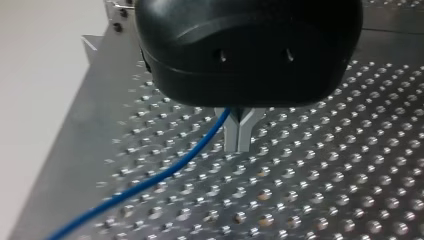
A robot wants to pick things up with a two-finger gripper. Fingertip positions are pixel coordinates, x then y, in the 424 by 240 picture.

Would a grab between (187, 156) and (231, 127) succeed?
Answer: Yes

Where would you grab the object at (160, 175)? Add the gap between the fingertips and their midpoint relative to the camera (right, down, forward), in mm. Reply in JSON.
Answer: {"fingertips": [[113, 179], [225, 156]], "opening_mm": 88, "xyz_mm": [-34, 30, 239]}

